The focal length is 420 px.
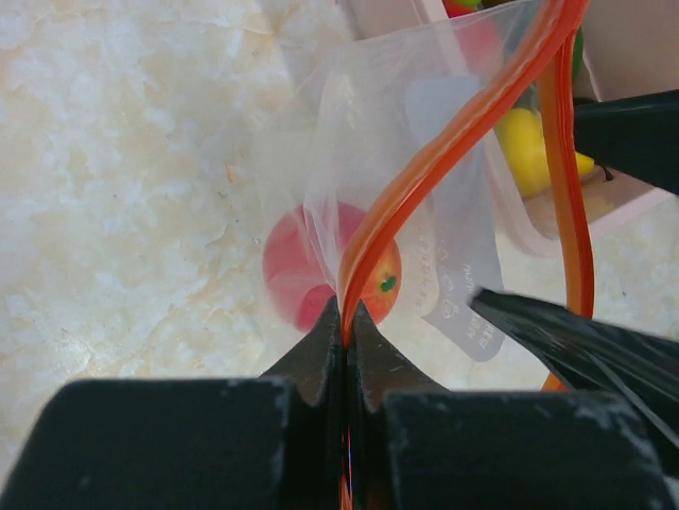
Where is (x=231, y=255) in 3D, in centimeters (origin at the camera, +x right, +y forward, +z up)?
(-9.5, 34.8, 0.0)

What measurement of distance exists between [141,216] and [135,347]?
0.106 m

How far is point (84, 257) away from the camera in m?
0.321

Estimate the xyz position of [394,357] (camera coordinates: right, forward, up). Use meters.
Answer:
(0.011, 0.093, -0.023)

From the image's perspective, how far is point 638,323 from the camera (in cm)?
44.7

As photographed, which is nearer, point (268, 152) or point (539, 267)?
point (268, 152)

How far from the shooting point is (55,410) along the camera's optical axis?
0.108 feet

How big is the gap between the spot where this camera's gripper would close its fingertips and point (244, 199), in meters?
0.227

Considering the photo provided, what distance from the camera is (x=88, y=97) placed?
1.045 feet

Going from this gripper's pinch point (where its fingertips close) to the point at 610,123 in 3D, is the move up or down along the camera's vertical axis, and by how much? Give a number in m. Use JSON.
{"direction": "up", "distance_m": 0.066}

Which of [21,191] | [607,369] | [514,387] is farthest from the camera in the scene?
[514,387]

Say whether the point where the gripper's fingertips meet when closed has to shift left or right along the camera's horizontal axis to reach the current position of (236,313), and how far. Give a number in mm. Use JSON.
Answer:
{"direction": "left", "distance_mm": 93}

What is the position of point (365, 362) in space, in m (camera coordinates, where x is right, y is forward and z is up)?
(0.004, 0.089, -0.023)

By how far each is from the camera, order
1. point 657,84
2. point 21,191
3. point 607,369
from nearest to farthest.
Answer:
point 607,369
point 21,191
point 657,84

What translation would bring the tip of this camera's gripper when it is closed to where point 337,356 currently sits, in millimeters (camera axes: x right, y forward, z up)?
(-3, -55, -4)

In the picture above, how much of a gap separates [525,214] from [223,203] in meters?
0.232

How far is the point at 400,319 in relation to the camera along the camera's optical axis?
0.383 meters

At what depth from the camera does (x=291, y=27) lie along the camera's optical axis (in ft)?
1.159

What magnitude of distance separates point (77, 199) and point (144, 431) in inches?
13.80

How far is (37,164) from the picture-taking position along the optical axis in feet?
1.023

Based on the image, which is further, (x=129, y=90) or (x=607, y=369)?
(x=129, y=90)

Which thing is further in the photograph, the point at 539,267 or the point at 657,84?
the point at 539,267

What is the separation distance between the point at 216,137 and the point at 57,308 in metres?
0.183

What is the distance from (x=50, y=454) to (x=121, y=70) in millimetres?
368

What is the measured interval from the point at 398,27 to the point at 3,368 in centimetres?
38.5

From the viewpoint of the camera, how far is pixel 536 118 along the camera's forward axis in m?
0.331

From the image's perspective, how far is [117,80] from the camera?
12.72 inches
